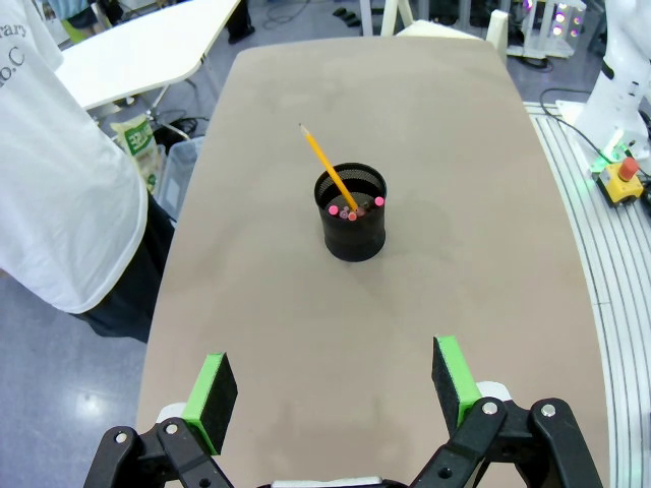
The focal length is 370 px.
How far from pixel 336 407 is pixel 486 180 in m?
0.388

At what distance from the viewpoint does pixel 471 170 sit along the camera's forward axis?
0.532 metres

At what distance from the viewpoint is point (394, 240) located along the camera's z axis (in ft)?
1.605

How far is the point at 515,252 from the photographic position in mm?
457

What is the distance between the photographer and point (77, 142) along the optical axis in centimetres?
49.0

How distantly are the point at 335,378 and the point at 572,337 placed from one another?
306 millimetres

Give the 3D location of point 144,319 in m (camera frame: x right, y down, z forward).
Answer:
(-0.394, 0.145, 0.719)

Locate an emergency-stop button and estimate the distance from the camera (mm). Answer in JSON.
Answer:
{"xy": [623, 171], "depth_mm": 562}

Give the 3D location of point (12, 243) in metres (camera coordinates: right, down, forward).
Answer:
(-0.486, -0.014, 0.418)

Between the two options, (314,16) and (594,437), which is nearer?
(594,437)

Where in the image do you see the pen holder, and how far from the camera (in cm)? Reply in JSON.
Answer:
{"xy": [351, 212], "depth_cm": 39.2}

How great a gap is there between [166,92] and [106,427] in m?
2.323

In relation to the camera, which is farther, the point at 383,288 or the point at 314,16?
the point at 314,16

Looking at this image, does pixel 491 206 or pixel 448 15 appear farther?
pixel 448 15

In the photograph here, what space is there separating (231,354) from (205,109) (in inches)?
87.56

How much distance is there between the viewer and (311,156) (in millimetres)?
581

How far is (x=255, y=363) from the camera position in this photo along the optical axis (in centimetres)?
43.2

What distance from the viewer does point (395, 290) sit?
0.455 m

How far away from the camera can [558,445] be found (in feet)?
0.240
